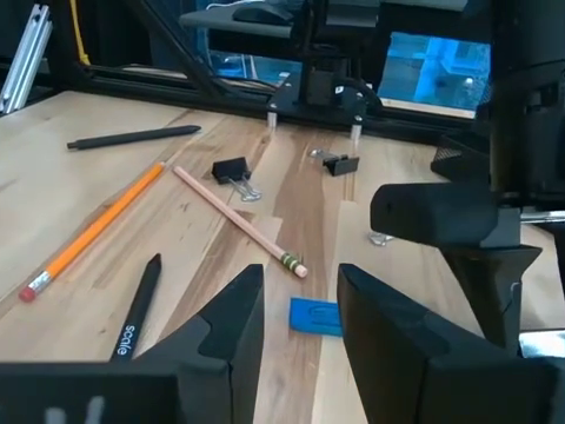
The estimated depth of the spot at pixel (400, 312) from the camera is 74 mm.
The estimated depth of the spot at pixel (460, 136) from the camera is 411 mm.
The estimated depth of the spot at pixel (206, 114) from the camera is 498 mm.
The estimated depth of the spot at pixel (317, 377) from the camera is 196 mm.
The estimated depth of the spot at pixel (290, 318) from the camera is 221 mm.
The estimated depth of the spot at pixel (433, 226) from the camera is 177 mm.
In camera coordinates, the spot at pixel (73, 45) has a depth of 506 mm.
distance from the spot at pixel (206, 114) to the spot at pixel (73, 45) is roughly 209 mm
